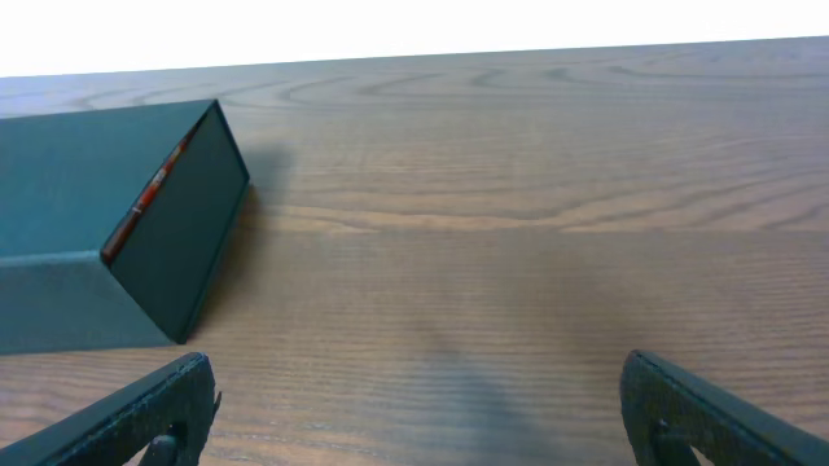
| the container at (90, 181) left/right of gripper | left |
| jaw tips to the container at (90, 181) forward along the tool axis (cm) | 17.3 |
